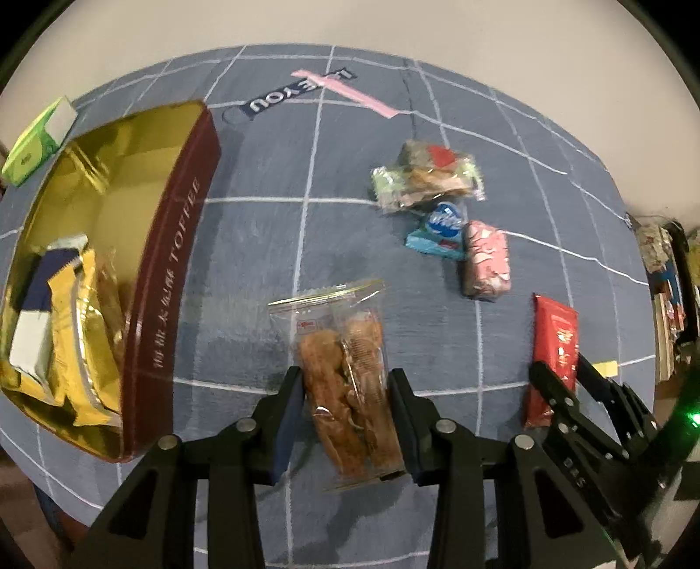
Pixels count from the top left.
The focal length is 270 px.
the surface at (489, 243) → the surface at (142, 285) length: 0.206 meters
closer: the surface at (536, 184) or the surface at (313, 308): the surface at (313, 308)
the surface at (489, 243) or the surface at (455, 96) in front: the surface at (489, 243)
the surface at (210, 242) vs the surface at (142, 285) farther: the surface at (210, 242)
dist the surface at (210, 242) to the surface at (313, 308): 0.092 meters
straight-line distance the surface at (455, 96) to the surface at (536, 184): 0.150 meters
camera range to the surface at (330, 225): 0.173 meters
